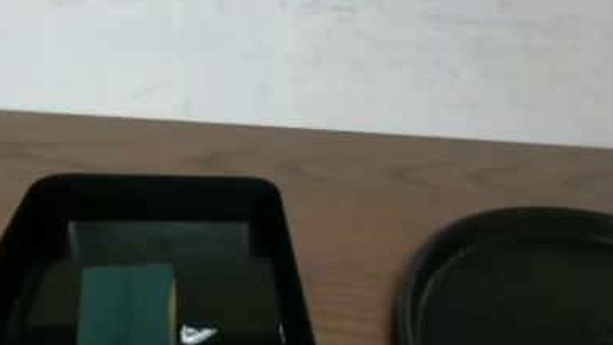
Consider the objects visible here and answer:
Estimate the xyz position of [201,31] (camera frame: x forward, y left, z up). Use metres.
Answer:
(0.548, 0.111, 0.148)

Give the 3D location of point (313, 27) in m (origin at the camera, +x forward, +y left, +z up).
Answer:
(0.560, -0.006, 0.153)

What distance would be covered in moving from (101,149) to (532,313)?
417 millimetres

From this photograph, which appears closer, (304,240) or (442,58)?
(304,240)

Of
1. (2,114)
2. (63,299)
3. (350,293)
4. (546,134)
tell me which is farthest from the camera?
(546,134)

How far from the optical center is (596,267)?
43.1 centimetres

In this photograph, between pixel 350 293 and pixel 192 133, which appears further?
pixel 192 133

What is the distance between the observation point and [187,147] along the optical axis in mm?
543

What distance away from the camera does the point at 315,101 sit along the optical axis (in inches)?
23.72

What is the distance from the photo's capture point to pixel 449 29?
1.905 ft

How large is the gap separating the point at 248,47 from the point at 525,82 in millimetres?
325

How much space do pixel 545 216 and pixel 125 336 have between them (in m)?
0.37

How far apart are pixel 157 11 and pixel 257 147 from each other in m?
0.17

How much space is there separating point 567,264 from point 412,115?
0.26m

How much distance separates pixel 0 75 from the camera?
54.6 centimetres

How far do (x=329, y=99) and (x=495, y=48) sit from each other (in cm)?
19.3

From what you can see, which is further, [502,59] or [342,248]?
[502,59]

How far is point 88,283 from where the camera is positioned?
11.97 inches

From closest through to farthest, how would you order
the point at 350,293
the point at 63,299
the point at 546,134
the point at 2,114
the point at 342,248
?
the point at 63,299 < the point at 350,293 < the point at 342,248 < the point at 2,114 < the point at 546,134

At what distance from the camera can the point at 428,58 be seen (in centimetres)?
59.3

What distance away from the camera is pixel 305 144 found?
58.7 centimetres

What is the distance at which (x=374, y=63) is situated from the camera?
58.8 centimetres

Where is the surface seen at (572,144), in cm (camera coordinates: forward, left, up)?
(67.1, -33.3, 3.4)
